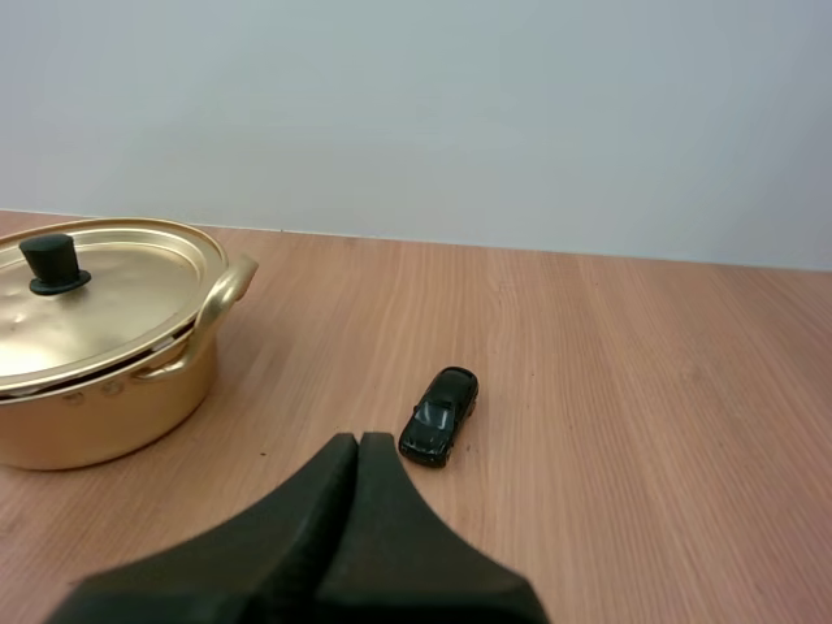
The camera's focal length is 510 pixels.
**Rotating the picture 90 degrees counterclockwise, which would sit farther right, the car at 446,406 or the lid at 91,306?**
the car

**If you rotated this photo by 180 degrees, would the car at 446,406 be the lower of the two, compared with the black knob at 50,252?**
no

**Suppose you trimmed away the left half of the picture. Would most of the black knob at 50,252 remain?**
no

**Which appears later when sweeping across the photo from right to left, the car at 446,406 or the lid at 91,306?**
the lid

